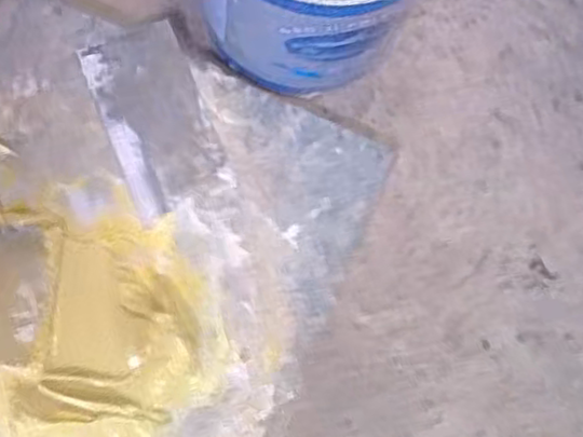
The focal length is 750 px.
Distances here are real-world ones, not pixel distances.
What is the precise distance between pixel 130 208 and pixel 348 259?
159 millimetres

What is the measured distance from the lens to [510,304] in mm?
581

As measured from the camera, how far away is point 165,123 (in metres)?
0.54

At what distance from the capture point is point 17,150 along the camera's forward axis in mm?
517

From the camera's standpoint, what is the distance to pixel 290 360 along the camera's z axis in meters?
0.53

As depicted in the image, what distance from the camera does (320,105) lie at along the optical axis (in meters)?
0.57

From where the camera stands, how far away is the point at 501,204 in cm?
59.4

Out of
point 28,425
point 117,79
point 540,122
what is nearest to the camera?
point 28,425

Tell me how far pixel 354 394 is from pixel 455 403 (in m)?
0.07

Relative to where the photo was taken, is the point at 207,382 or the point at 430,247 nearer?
the point at 207,382

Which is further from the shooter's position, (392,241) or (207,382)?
(392,241)

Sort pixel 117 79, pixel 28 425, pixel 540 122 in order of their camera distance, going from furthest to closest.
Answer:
pixel 540 122
pixel 117 79
pixel 28 425

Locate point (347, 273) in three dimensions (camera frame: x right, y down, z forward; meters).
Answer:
(0.036, 0.037, 0.552)

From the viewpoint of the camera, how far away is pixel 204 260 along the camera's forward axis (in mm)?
529

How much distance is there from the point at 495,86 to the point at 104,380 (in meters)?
0.37

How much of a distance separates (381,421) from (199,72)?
0.27 metres

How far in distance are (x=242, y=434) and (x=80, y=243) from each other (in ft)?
0.54

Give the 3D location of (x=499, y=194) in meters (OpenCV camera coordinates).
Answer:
(0.150, -0.021, 0.596)

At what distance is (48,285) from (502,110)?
36.9 centimetres

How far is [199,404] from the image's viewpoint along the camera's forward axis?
1.667ft

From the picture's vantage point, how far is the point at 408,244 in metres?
0.57

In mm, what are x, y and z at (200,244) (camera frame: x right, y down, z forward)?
(-66, 18, 530)
